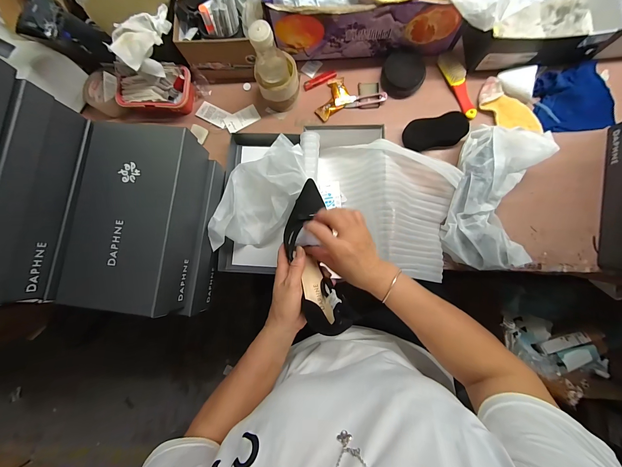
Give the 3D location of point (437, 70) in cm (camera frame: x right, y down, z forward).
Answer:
(28.2, -36.5, 60.8)

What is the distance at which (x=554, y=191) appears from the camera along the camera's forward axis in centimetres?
56.1

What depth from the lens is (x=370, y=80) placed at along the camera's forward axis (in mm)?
626

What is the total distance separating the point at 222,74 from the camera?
632 mm

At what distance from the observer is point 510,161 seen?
0.491 m

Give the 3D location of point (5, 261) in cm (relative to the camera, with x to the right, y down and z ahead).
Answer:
(-40.4, 3.7, 35.9)

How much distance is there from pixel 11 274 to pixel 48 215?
0.092 meters

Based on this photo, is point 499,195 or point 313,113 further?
point 313,113

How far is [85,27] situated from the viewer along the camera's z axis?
0.545 meters

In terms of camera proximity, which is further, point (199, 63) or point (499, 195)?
point (199, 63)

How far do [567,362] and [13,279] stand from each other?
1.270 metres

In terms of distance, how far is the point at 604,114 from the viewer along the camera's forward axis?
57.5cm

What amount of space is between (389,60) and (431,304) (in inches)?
20.49

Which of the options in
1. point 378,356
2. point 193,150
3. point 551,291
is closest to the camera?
point 378,356

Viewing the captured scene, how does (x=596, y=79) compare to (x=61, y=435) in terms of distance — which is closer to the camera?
(x=596, y=79)

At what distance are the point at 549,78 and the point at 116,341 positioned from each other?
1824 mm

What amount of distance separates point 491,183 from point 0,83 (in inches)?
29.44

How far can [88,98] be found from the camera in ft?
2.119

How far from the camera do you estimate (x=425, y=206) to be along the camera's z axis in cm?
54.1

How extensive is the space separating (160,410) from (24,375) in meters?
0.620

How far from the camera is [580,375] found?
2.530 feet

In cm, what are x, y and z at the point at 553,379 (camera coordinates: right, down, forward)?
(68.8, 41.5, 77.2)

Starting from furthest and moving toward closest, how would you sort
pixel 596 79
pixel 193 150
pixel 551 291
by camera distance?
pixel 551 291, pixel 596 79, pixel 193 150
